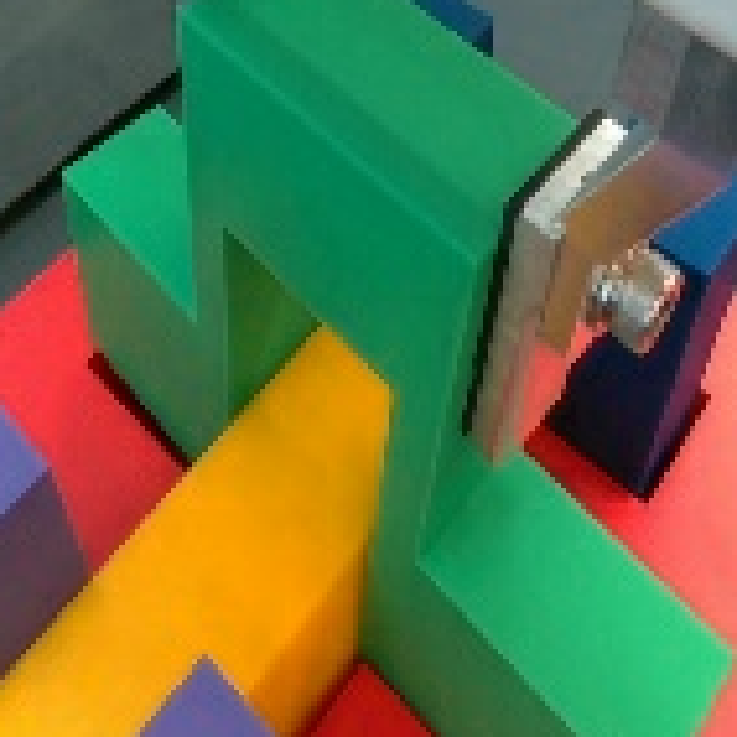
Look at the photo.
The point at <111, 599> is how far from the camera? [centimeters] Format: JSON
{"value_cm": 15.6}

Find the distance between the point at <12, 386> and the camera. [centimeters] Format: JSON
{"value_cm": 21.7}

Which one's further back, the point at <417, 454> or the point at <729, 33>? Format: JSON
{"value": "point at <417, 454>"}

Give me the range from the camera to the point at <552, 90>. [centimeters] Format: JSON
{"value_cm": 37.6}

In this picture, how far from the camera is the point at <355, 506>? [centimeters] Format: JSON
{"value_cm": 16.6}

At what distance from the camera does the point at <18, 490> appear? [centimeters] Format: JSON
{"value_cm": 13.4}

